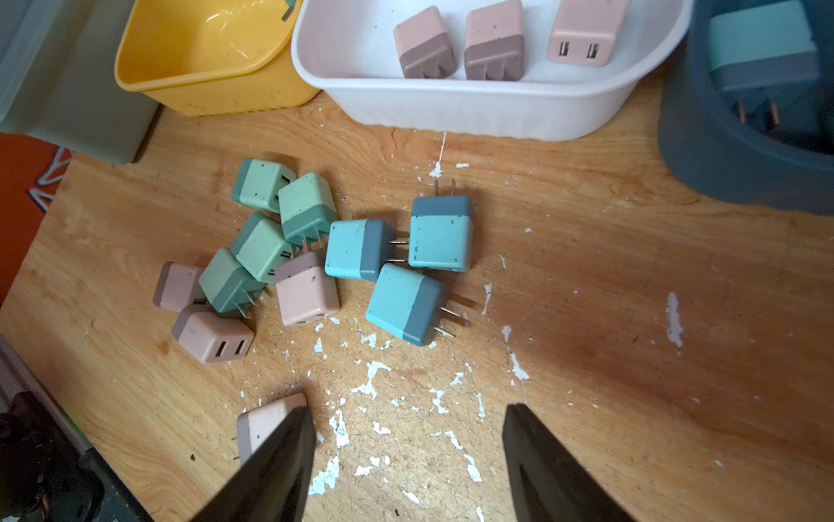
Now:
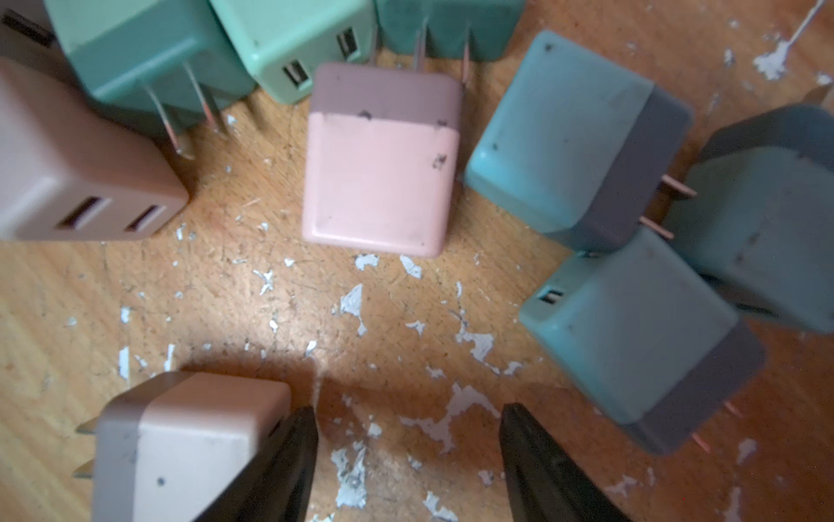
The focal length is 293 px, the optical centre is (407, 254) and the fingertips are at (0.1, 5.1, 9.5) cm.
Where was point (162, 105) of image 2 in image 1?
[238, 304]
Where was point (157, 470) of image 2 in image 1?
[256, 432]
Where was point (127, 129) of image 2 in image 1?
[230, 318]
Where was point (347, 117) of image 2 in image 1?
[284, 280]
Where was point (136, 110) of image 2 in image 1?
[231, 310]
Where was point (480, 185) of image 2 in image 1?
[337, 277]
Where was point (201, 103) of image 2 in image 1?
[248, 298]
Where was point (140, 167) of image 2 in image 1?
[235, 327]
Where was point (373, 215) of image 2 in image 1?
[300, 306]
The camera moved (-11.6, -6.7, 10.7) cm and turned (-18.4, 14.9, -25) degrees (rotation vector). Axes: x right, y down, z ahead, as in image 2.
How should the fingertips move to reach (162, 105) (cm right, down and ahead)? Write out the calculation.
Same point in image 1: (238, 304)
Lens distortion: small
With the camera's turn undone = (238, 304) rotated by (18.4, -14.9, 25) degrees = (122, 94)
Parallax in x = 122 − 162 = -40 px
Pixels from centre = 122 − 407 = -285 px
Depth = (focal length × move right − pixels from centre × move ahead) / parallax = (293 × (-11.6) − (-285) × 10.7) / (-40) = (-3398.8 − (-3049.5)) / (-40) = -349.3 / (-40) = 8.7 cm
Right of the camera ≈ -7.4 cm
Down from the camera ≈ -4.2 cm
Offset = (right, down, depth) − fingertips = (-7.4, -4.2, 8.7) − (0.1, 5.1, 9.5) = (-7.5, -9.3, -0.8) cm
Would the fingertips close on that exact spot? no
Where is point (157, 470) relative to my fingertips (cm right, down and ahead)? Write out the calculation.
Same point in image 1: (256, 432)
Lens distortion: small
With the camera's turn undone = (256, 432) rotated by (18.4, -14.9, 25) degrees = (115, 245)
Parallax in y = 245 − 470 = -225 px
Pixels from centre = 245 − 254 = -9 px
Depth = (focal length × move down − pixels from centre × move ahead) / parallax = (293 × (-6.7) − (-9) × 10.7) / (-225) = (-1963.1 − (-96.3)) / (-225) = -1866.8 / (-225) = 8.3 cm
Right of the camera ≈ -7.1 cm
Down from the camera ≈ 5.7 cm
Offset = (right, down, depth) − fingertips = (-7.1, 5.7, 8.3) − (0.1, 5.1, 9.5) = (-7.2, 0.6, -1.2) cm
Would the fingertips close on that exact spot? no
